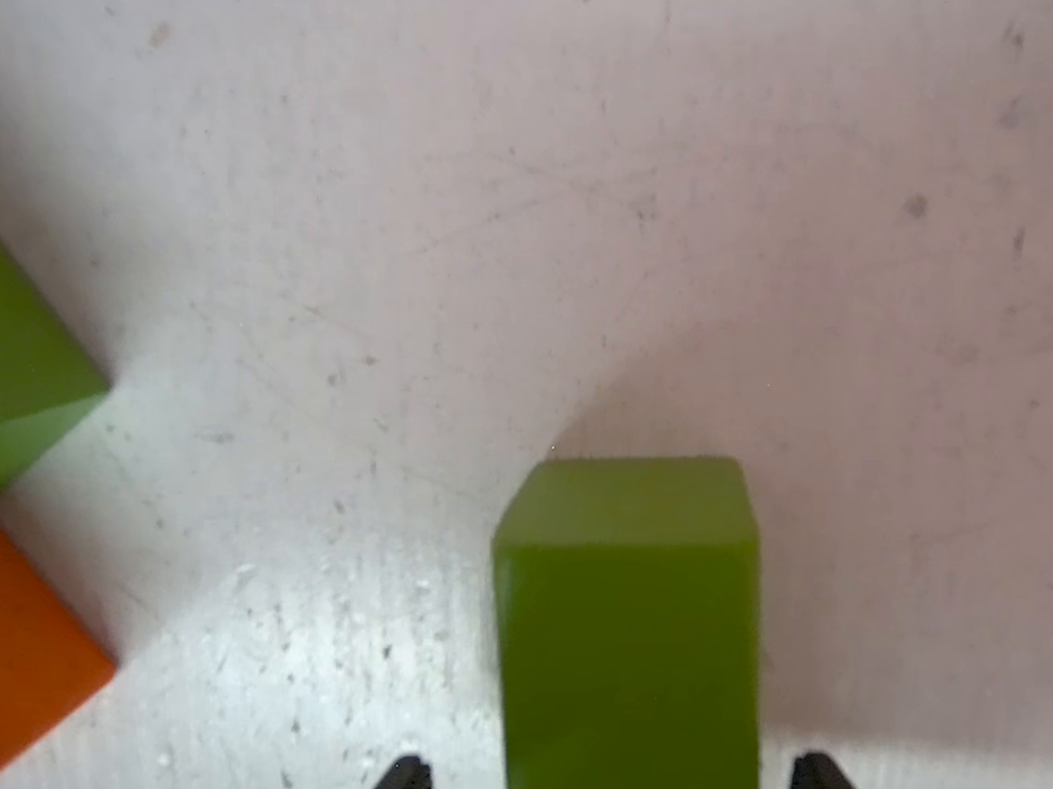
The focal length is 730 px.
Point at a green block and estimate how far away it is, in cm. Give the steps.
Position in the image: (628, 556)
Endpoints: (505, 747), (758, 743)
Span in pixels = sqrt((758 - 505)^2 + (747 - 743)^2) = 253 px
Real span: about 2.9 cm
Depth = focal length * real span / span in pixels = 730 * 2.9 / 253 = 8.4 cm
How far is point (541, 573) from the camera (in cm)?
8.1
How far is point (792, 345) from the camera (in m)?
0.102
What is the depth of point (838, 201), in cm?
9.8
